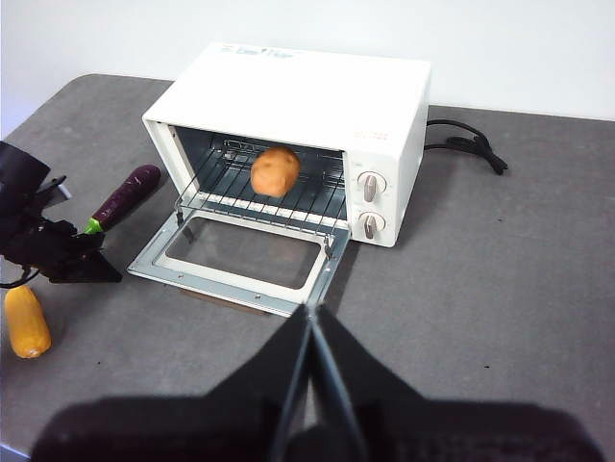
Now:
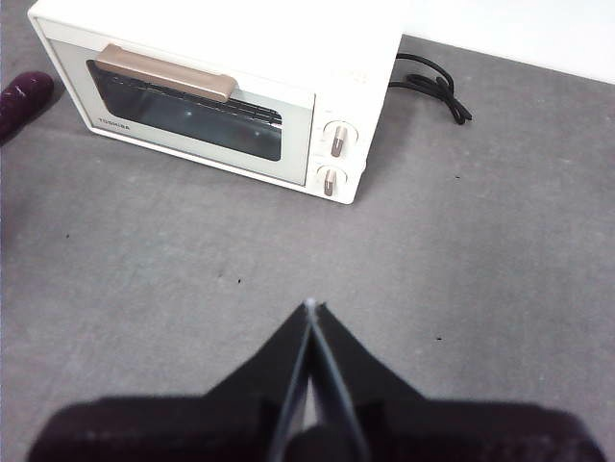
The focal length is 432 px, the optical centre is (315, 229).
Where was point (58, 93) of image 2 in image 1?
[163, 179]
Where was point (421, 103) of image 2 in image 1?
[461, 160]
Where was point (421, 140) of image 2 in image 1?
[462, 190]
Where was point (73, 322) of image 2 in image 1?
[166, 352]
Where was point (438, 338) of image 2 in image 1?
[486, 366]
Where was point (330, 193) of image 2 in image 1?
[371, 236]
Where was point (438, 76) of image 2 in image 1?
[475, 136]
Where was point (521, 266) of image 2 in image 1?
[569, 297]
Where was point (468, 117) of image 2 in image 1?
[504, 167]
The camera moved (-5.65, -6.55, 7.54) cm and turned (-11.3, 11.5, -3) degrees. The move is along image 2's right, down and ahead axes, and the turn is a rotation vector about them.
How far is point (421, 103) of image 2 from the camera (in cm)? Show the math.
In image 1: (461, 160)
Lens distortion: small
Without the rotation = (461, 160) rotated by (11.3, -11.5, 3) degrees = (380, 80)
Shift in x = 380 - 421 = -41 px
Pixels from centre = 380 - 315 = 65 px
Depth = (focal length * move right - pixels from centre * move ahead) / shift = (432 * (-5.65) - 65 * 7.54) / (-41) = (-2440.8 - 490.1) / (-41) = -2930.9 / (-41) = 71.5 cm
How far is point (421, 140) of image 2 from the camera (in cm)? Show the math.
In image 1: (462, 190)
Lens distortion: small
Without the rotation = (462, 190) rotated by (11.3, -11.5, 3) degrees = (378, 111)
Shift in x = 378 - 421 = -43 px
Pixels from centre = 378 - 315 = 63 px
Depth = (focal length * move right - pixels from centre * move ahead) / shift = (432 * (-5.65) - 63 * 7.54) / (-43) = (-2440.8 - 475.02) / (-43) = -2915.82 / (-43) = 67.8 cm
